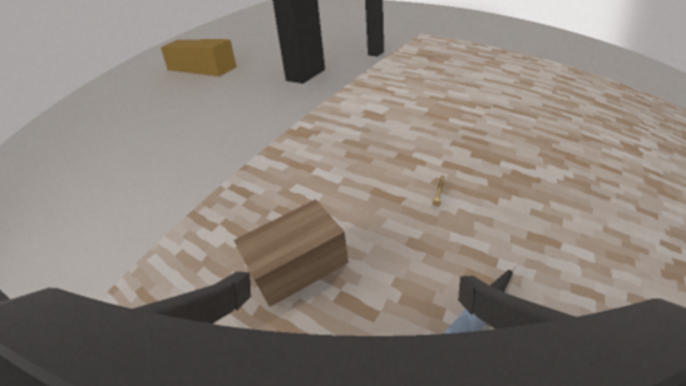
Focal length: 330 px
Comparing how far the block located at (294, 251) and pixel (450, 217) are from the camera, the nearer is the block located at (294, 251).
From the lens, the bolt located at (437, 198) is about 0.24 metres away.
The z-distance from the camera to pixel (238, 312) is 0.19 metres.
